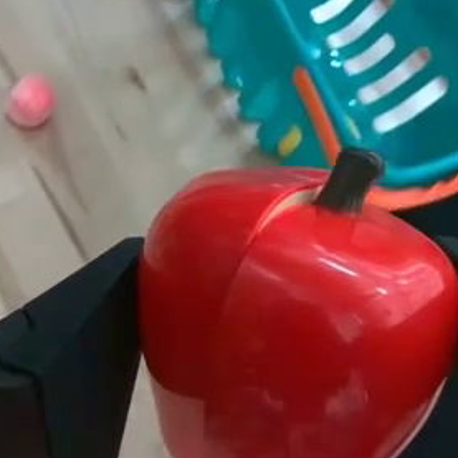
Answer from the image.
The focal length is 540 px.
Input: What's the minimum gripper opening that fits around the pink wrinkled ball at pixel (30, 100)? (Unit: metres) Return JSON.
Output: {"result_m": 0.030}
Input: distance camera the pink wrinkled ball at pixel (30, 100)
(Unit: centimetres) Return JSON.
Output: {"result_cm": 29.4}
